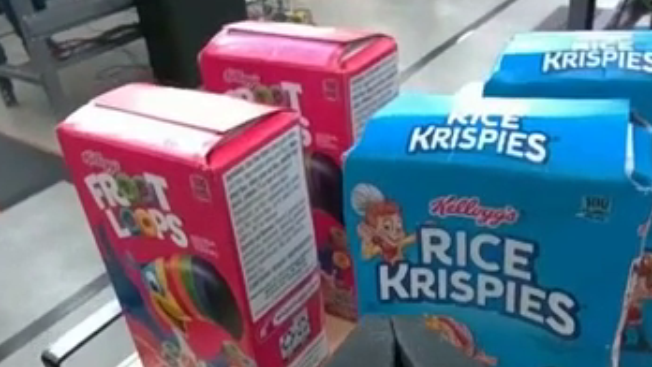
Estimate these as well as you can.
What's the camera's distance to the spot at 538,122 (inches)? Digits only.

6.3

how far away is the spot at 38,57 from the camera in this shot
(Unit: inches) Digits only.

125.6

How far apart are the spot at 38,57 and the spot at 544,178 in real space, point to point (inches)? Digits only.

136.3

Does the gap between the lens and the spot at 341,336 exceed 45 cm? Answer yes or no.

no

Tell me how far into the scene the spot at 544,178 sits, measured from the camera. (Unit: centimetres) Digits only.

14.6

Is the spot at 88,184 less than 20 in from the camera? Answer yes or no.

yes

